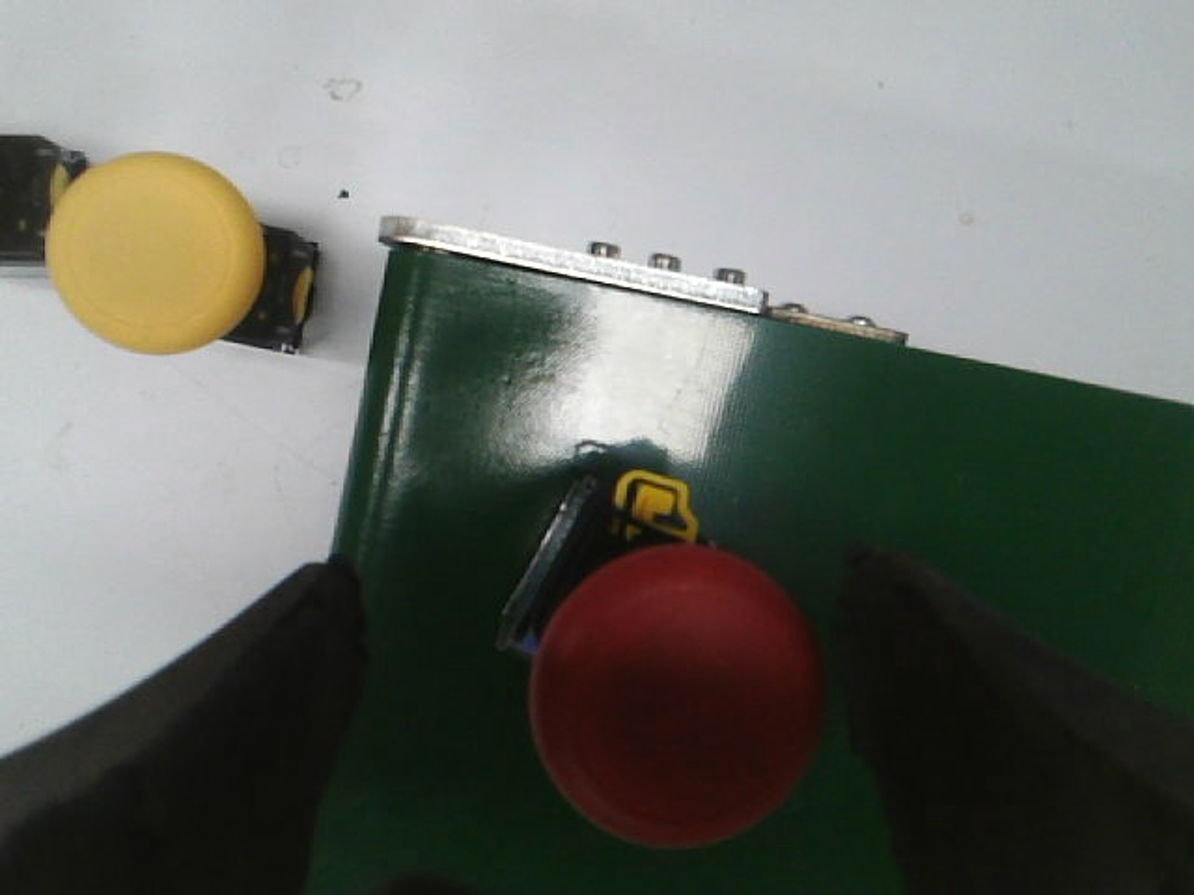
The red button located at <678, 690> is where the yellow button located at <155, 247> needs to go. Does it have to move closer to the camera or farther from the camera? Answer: closer
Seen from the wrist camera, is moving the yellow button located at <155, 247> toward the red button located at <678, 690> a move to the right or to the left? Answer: right
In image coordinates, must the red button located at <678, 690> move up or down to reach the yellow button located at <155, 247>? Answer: up
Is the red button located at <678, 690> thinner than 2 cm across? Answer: no
